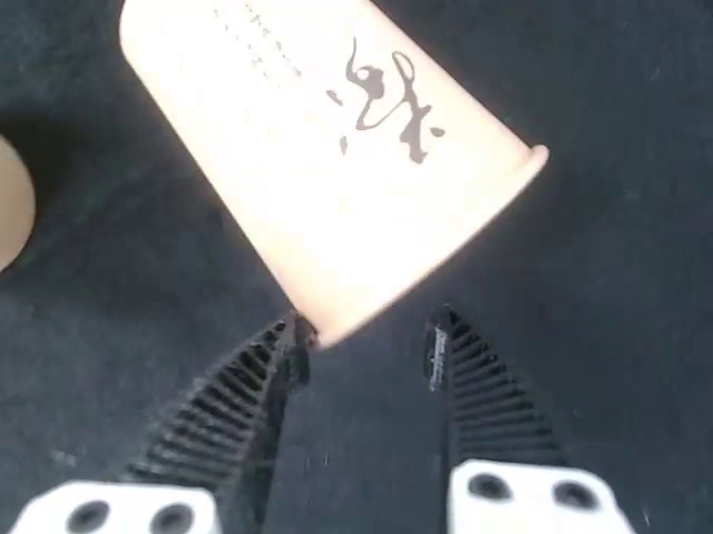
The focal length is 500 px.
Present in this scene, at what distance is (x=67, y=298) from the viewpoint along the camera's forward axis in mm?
167

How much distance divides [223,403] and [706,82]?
175 millimetres

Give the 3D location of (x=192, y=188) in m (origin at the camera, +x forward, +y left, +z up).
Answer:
(0.163, 0.051, 0.024)

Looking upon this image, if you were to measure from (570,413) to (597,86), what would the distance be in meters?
0.110

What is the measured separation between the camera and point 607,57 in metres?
0.160

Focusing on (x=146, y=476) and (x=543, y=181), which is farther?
(x=543, y=181)

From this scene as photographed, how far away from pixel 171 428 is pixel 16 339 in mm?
111

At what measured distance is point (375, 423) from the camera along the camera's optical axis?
0.176 metres

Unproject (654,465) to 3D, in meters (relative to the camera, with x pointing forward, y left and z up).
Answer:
(0.180, -0.108, -0.072)

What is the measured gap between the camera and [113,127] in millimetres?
160

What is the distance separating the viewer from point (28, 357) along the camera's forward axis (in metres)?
0.170

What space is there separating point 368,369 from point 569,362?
69mm

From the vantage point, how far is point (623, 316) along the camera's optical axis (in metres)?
0.172

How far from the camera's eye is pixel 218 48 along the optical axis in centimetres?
12.9

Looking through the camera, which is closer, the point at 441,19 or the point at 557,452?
the point at 557,452

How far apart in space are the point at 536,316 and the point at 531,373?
0.066ft

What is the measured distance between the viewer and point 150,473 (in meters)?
0.082

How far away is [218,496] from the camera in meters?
0.078

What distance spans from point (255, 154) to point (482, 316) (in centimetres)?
9.3

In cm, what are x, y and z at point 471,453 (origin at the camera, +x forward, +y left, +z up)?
(8.6, -2.0, -3.2)

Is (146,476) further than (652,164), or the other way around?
(652,164)
